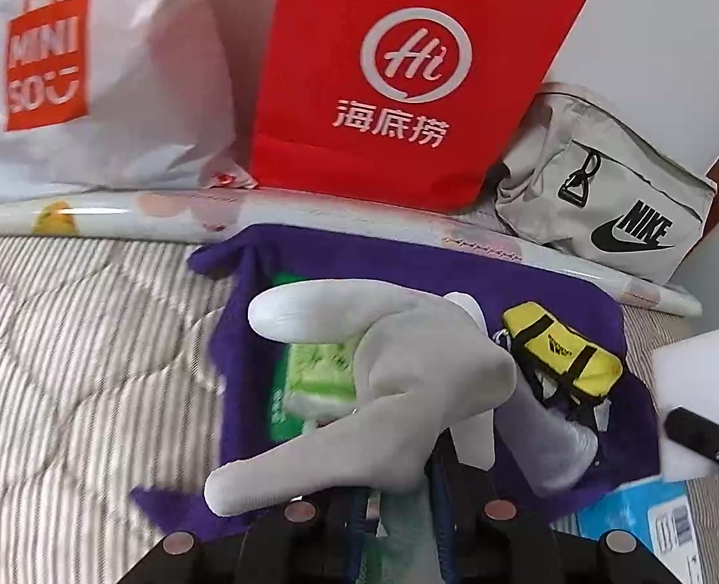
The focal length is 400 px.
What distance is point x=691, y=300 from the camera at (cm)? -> 44.2cm.
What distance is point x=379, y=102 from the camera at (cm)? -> 30.1cm.
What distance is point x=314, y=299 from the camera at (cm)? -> 13.5cm.
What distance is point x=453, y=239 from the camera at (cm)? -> 32.9cm.
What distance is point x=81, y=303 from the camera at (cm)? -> 24.2cm.
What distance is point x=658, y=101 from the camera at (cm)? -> 39.9cm.
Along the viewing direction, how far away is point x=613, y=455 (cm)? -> 26.5cm.
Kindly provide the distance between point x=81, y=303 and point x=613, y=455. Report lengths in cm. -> 44.1cm.
